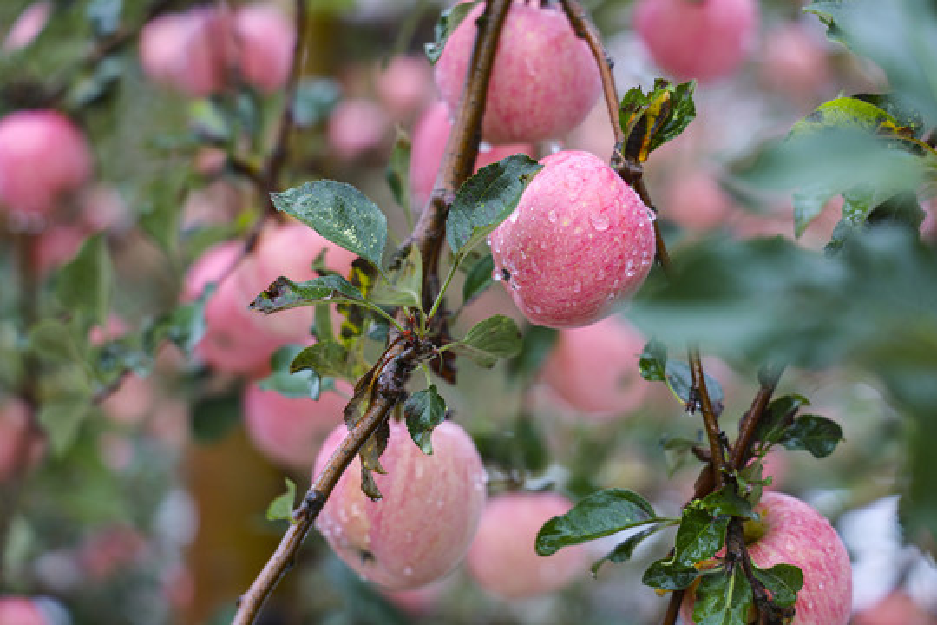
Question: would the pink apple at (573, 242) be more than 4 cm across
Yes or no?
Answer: Yes

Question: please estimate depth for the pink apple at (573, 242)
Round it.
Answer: It's about 63 cm away.

